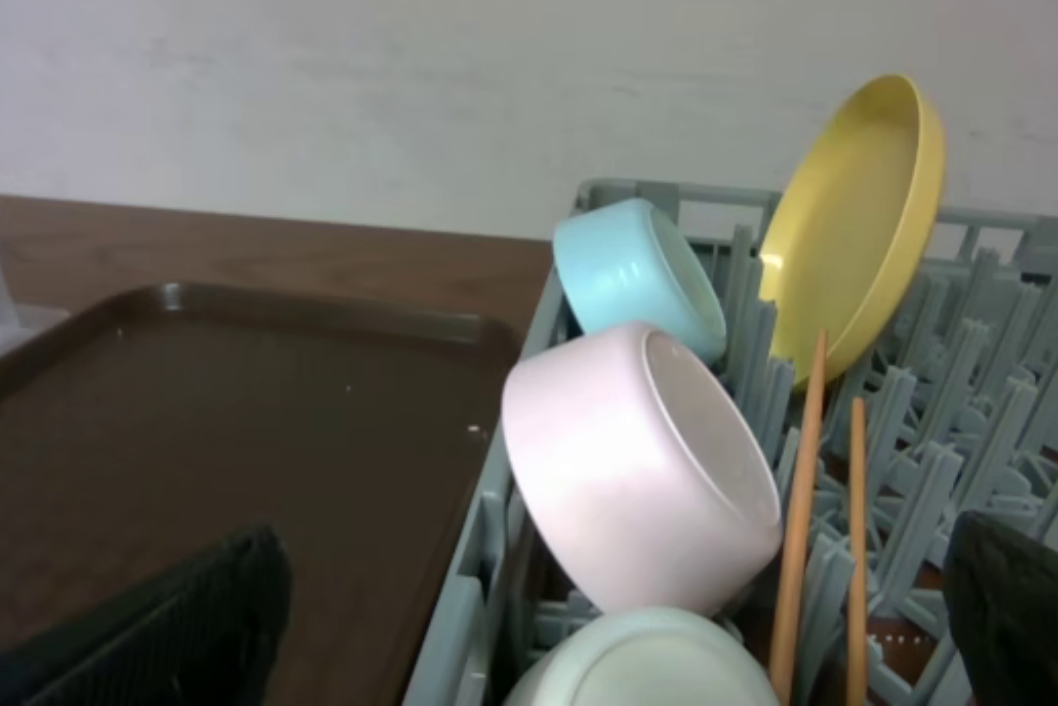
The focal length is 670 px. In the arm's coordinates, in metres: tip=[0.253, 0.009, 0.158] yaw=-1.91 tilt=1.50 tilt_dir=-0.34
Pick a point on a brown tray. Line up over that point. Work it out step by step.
Brown tray: pixel (214, 409)
Where the gripper would land: below the picture
Error right in the picture ≈ -0.219 m
Error up in the picture ≈ 0.242 m
Picture right, in the arm's axes = (cos(yaw), sin(yaw)) = (cos(-1.91), sin(-1.91)) = (-0.333, -0.943)
Picture up, in the arm's axes = (-sin(yaw), cos(yaw)) = (0.943, -0.333)
Move = error right × picture right + error up × picture up = -0.219 × (-0.333, -0.943) + 0.242 × (0.943, -0.333) = (0.301, 0.126) m
Target = tip + move = (0.253, 0.009) + (0.301, 0.126) = (0.554, 0.135) m
Distance to move = √(0.301² + 0.126²) = 0.326 m
Already lined up (within 0.02 m)? 0.326 ≥ 0.02, so no
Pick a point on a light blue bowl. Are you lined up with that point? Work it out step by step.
Light blue bowl: pixel (630, 267)
Where the gripper would land: below the picture
Error right in the picture ≈ 0.013 m
Error up in the picture ≈ 0.230 m
Picture right, in the arm's axes = (cos(yaw), sin(yaw)) = (cos(-1.91), sin(-1.91)) = (-0.333, -0.943)
Picture up, in the arm's axes = (-sin(yaw), cos(yaw)) = (0.943, -0.333)
Move = error right × picture right + error up × picture up = 0.013 × (-0.333, -0.943) + 0.230 × (0.943, -0.333) = (0.213, -0.089) m
Target = tip + move = (0.253, 0.009) + (0.213, -0.089) = (0.466, -0.080) m
Distance to move = √(0.213² + (-0.089)²) = 0.231 m
Lined up (within 0.02 m)? 0.231 ≥ 0.02, so no
